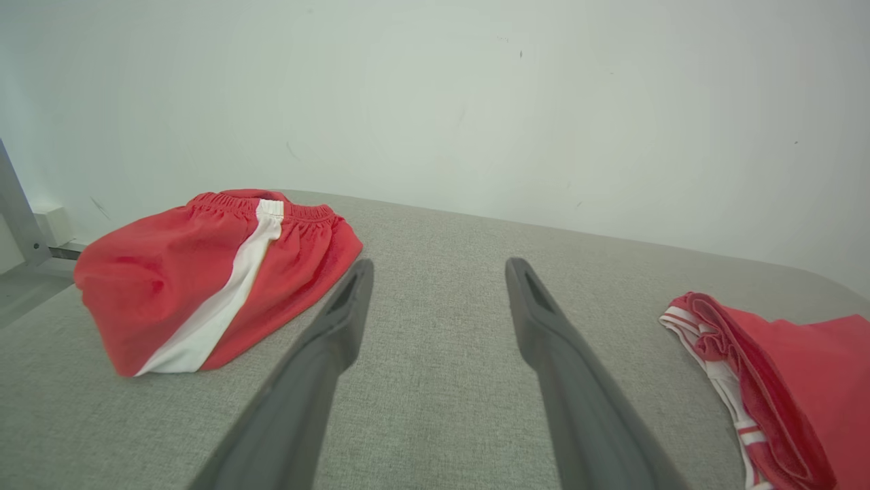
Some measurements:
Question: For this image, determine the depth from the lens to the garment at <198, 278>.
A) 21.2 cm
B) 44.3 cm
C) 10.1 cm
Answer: A)

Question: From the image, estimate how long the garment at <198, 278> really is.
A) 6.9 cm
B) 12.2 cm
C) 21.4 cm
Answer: C)

